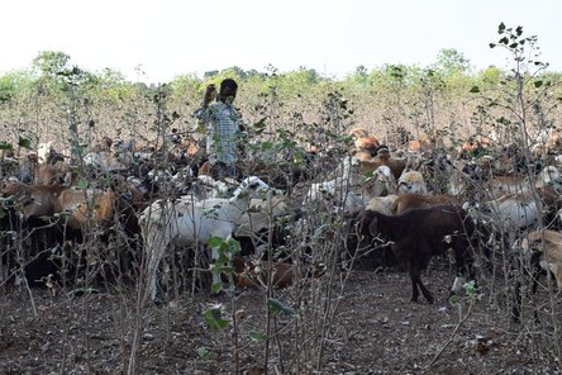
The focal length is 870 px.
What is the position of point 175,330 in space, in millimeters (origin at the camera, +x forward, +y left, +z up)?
(6341, 762, -1022)

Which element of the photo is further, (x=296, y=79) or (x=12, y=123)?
(x=296, y=79)

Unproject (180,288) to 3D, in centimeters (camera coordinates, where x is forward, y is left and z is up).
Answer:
(785, 90, -90)

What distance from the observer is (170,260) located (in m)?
7.21

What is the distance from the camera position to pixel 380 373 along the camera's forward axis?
18.8ft

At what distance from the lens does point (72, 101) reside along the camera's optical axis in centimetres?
576

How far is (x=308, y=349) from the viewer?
4078 mm

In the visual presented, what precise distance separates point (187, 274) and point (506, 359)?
3.43m

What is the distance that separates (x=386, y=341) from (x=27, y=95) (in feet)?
51.9

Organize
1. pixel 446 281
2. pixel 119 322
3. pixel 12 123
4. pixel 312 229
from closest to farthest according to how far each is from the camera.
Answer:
1. pixel 312 229
2. pixel 119 322
3. pixel 446 281
4. pixel 12 123

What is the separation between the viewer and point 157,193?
28.2 ft

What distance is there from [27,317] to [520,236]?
3749mm

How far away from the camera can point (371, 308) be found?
7.40 meters

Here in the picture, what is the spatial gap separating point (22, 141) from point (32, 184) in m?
6.35

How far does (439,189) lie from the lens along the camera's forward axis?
10.4 m

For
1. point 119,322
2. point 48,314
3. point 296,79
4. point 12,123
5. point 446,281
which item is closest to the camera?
point 119,322

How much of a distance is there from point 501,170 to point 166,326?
4305mm

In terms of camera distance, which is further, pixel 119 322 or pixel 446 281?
pixel 446 281

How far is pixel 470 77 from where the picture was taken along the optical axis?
27.3 meters

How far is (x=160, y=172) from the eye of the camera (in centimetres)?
593

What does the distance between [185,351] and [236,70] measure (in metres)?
27.2

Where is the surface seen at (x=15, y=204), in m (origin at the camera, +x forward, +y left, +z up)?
(4.37, 1.33, -0.08)

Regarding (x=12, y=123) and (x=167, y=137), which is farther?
(x=12, y=123)
